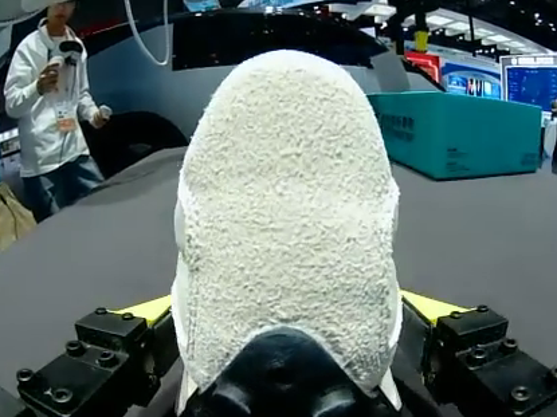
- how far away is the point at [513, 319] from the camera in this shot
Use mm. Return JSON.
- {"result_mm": 119}
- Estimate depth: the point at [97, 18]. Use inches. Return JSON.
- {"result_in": 101.7}
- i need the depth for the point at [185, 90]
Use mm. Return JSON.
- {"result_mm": 2353}
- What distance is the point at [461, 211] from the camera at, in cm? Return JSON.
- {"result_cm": 28.2}
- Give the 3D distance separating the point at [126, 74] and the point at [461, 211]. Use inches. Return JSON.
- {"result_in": 112.6}
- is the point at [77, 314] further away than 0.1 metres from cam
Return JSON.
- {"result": true}
